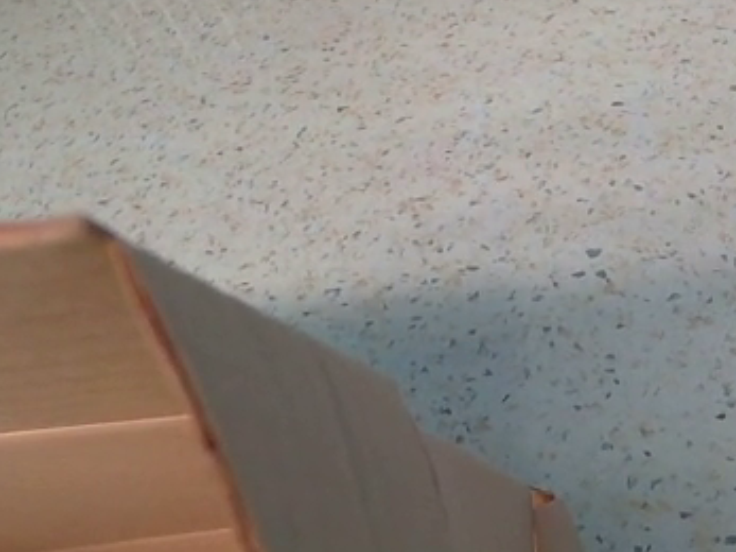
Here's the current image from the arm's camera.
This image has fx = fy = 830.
How far does the camera sit from the spot at [204, 213]?

32.2 cm

Compute the depth of the spot at [647, 20] in camera coordinates.

31.2 cm

Who is nearer to the camera, the spot at [624, 253] or the spot at [707, 429]?

The spot at [707, 429]

Figure out the depth difference between the spot at [278, 294] and the closer spot at [607, 508]

8.7 cm

